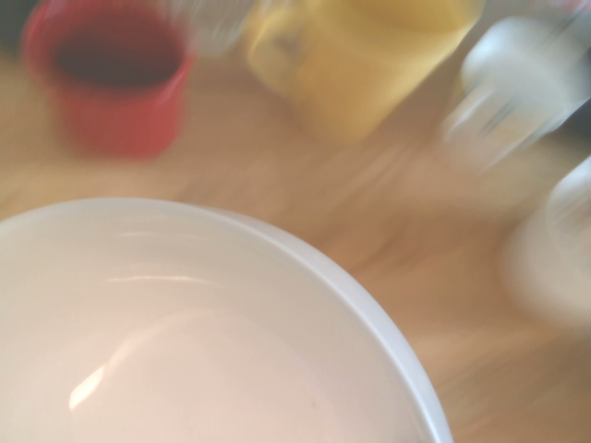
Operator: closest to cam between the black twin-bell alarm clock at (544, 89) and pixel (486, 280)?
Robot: not in the image
Operator: I'd like the distance from the camera to pixel (366, 216). (in cm) Digits only.
Robot: 41.0
Operator: Locate a yellow mug with one point.
Robot: (360, 54)
Operator: distance pixel (535, 416) and pixel (229, 37)
(in cm) Digits only.
Robot: 34.9
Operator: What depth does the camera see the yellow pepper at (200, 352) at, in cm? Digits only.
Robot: not in this picture
